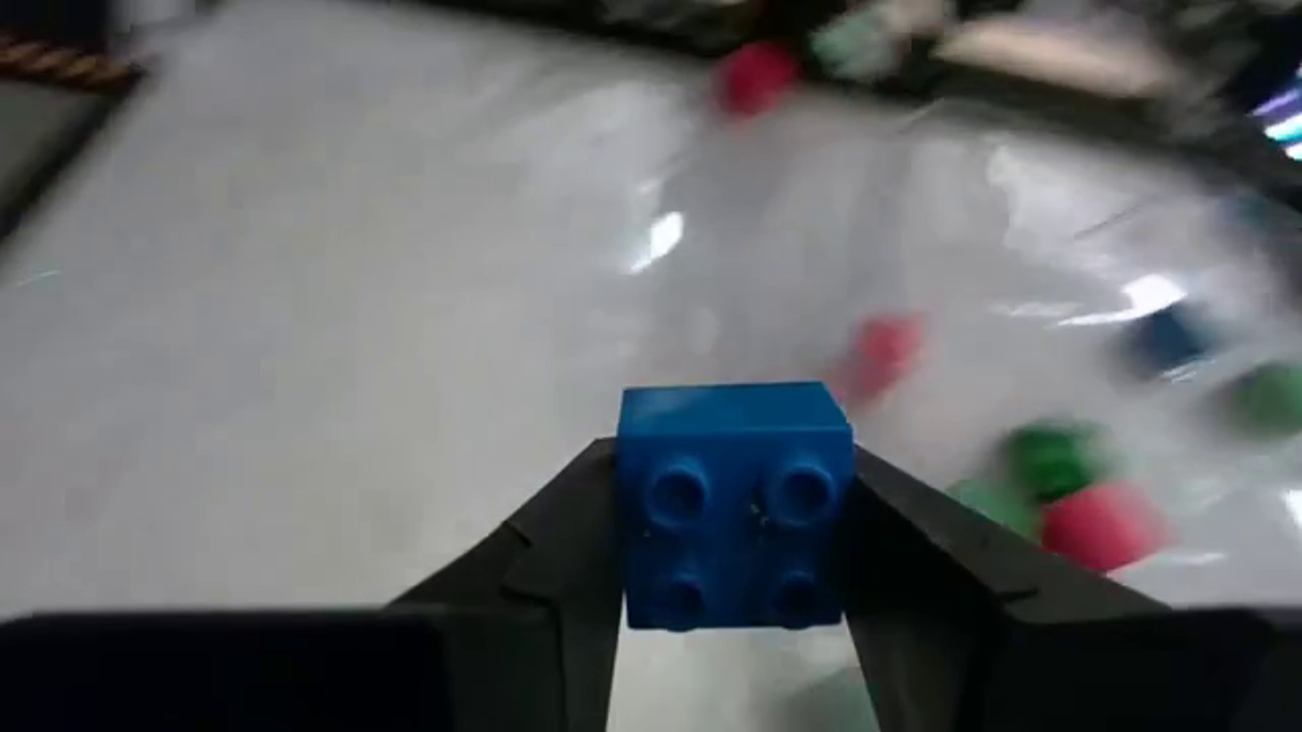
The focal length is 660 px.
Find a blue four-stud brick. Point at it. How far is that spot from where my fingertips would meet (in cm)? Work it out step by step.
Where the fingertips would meet: at (717, 480), depth ≈ 10.9 cm
Blue four-stud brick: at (733, 499), depth ≈ 8.9 cm
Ahead = object depth - fingertip depth = 8.9 - 10.9 = -2.0 cm
Right of the fingertips ≈ 0.0 cm
Down from the fingertips ≈ -0.1 cm
Total distance = √(ahead² + right² + down²) = √((-2.0)² + 0.0² + (-0.1)²) = 2.0 cm
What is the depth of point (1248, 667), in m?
0.04
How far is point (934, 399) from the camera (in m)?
0.32
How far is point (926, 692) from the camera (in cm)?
7.0
